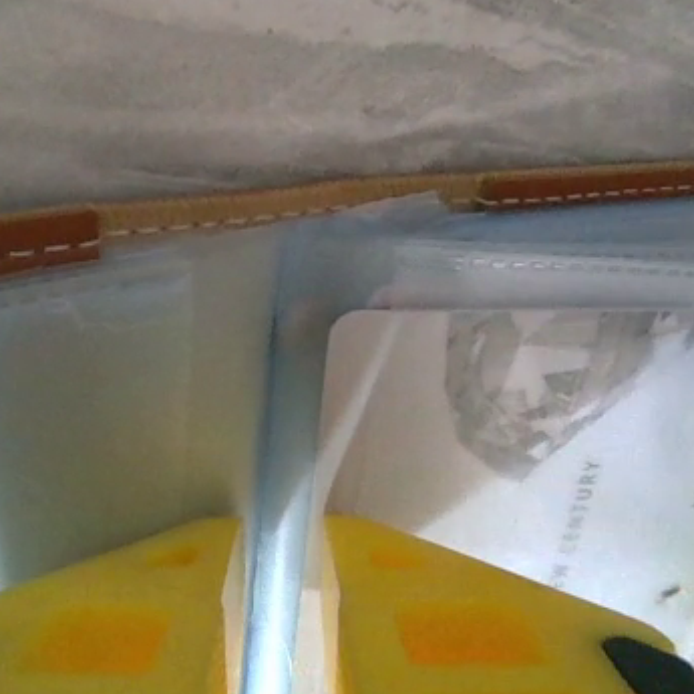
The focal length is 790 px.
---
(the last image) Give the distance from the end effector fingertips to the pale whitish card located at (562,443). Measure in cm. about 3.5 cm
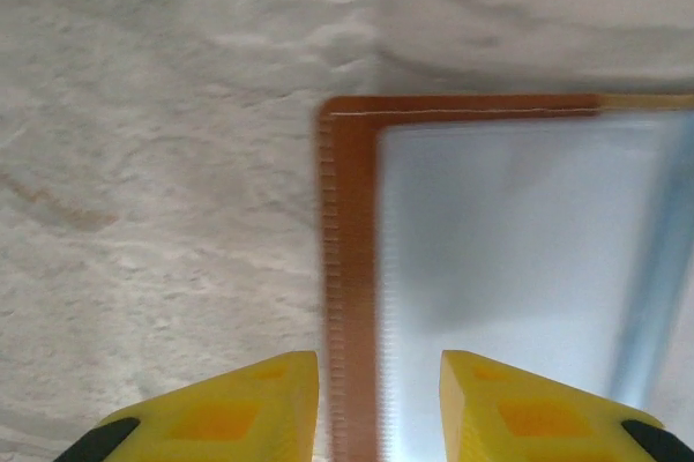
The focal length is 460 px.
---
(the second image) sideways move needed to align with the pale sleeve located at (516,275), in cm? right by 3.5 cm
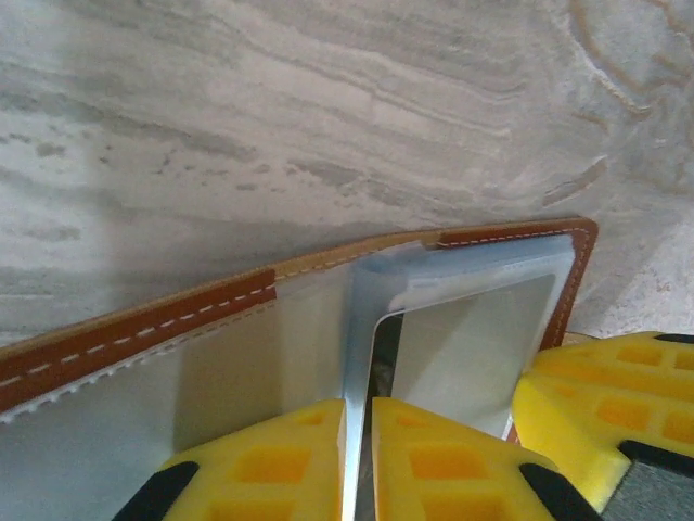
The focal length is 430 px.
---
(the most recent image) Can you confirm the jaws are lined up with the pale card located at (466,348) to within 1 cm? nope
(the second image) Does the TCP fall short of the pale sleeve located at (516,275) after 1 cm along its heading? yep
